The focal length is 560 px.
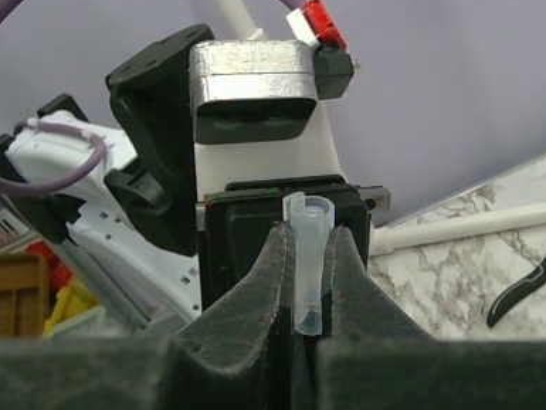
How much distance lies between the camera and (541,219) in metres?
0.604

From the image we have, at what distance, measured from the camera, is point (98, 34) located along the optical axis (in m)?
0.646

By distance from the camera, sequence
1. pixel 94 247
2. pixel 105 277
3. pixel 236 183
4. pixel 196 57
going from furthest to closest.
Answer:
pixel 105 277 → pixel 94 247 → pixel 236 183 → pixel 196 57

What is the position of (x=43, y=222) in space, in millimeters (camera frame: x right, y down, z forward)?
(-213, 15, 549)

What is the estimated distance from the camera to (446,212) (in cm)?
72.0

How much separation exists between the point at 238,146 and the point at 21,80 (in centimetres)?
54.6

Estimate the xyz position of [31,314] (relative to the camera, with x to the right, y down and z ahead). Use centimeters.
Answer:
(-91.6, 41.4, 227.9)

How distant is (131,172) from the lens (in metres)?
0.374

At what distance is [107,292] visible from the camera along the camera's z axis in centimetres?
80.9

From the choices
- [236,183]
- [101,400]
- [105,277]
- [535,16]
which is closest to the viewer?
[101,400]

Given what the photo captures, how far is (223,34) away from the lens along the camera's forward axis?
0.651m

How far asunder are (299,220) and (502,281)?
51.2cm

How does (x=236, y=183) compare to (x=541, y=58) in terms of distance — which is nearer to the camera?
(x=236, y=183)

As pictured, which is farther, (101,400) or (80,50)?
(80,50)

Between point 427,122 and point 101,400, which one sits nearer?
point 101,400

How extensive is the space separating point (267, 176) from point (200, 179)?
26 millimetres

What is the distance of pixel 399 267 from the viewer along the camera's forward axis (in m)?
0.684

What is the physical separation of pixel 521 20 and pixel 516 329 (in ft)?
1.250

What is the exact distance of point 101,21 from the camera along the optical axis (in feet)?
2.093

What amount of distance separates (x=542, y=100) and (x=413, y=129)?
18.3 centimetres

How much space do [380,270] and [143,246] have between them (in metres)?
0.306

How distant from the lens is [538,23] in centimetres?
65.4

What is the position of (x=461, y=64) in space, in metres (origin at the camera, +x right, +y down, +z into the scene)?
(0.242, -0.180, 0.681)
